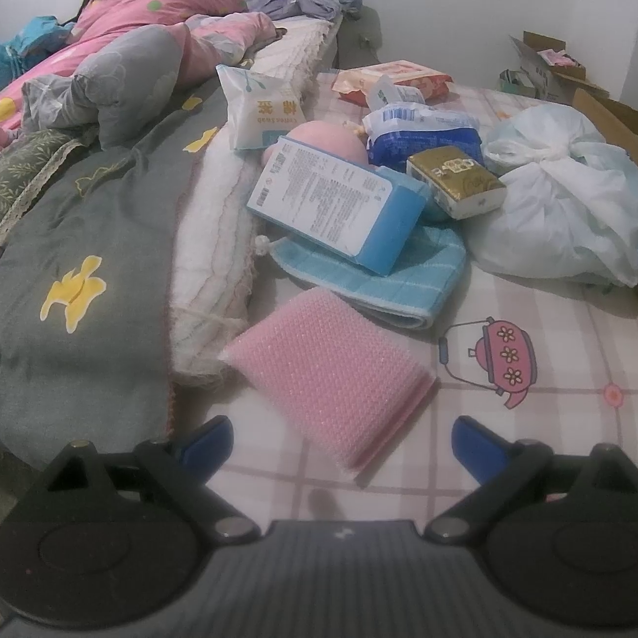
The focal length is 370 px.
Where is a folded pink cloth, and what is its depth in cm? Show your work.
Location: (333, 372)
Edge pixels: (271, 313), (397, 431)
Apparent size = sqrt((397 - 271)^2 + (431 - 313)^2) = 173 px
Actual size ≈ 10.8 cm
Distance = focal length * actual size / apparent size = 370 * 10.8 / 173 = 23.1 cm
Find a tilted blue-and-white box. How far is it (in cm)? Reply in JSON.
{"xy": [333, 206], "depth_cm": 27.5}
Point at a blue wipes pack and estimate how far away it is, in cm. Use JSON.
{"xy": [422, 132], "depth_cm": 32.5}
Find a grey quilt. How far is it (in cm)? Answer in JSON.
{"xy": [69, 255], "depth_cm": 25.9}
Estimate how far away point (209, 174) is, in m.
0.289
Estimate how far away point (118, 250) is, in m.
0.237
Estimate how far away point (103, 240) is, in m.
0.251
